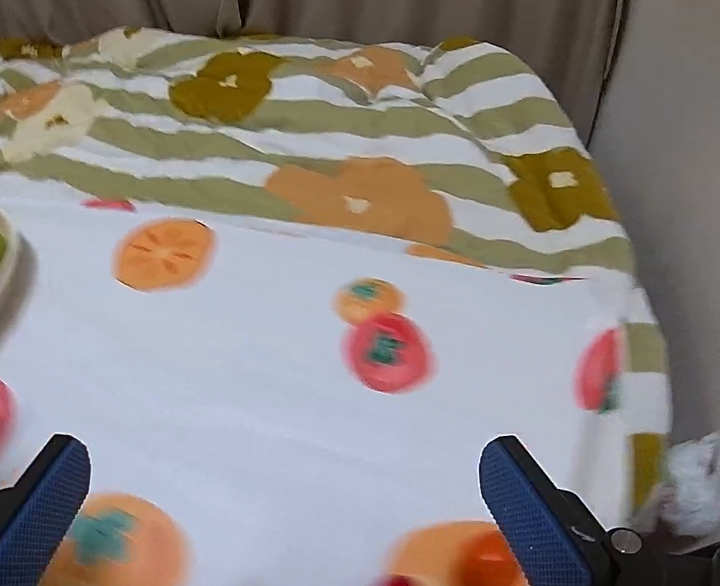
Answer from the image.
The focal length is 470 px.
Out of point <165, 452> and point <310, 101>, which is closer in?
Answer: Point <165, 452>.
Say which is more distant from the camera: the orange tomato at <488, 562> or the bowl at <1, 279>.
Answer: The bowl.
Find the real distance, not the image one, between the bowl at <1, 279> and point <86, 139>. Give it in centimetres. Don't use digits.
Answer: Sixty-one centimetres.
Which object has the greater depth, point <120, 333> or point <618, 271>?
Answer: Point <618, 271>.
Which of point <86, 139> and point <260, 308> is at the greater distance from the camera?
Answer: Point <86, 139>.
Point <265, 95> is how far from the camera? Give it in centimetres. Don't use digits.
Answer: Eighty-two centimetres.
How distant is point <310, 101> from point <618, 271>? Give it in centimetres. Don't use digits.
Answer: Fifty-eight centimetres.
